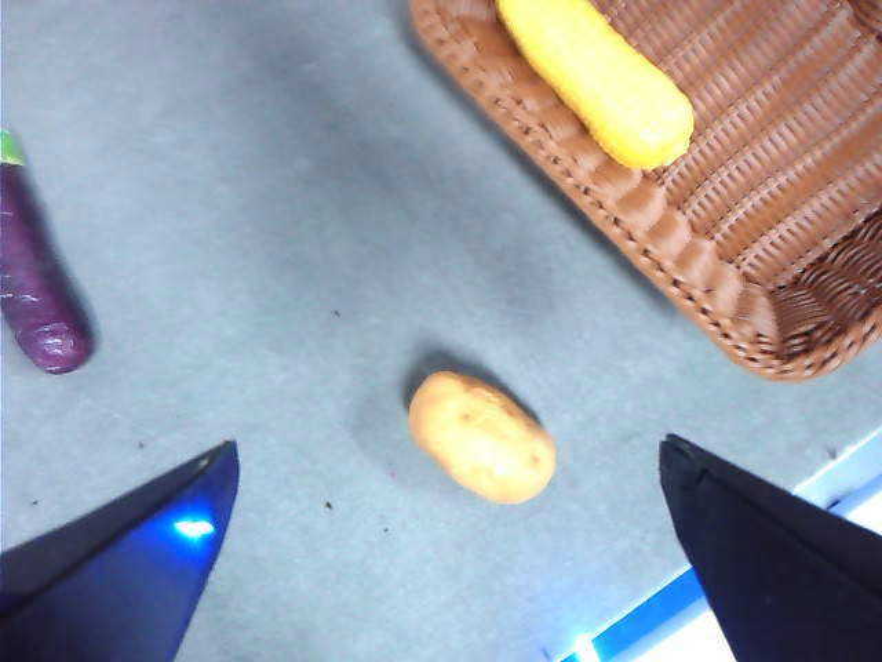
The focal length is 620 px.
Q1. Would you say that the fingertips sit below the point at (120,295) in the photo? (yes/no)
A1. yes

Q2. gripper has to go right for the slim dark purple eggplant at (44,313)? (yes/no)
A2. no

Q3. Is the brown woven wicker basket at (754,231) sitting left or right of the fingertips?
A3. right

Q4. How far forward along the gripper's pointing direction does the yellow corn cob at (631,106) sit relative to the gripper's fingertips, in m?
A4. ~0.225 m

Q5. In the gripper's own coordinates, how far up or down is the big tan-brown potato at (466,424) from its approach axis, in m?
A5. down by 0.095 m

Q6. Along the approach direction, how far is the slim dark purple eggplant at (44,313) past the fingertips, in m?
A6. ~0.241 m

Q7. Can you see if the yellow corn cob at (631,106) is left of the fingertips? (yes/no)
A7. no

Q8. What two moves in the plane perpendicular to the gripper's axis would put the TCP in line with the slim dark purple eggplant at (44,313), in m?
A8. left by 0.243 m, then down by 0.050 m

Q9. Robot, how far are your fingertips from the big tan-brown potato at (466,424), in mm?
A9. ~211 mm

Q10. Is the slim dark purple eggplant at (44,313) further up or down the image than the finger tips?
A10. up

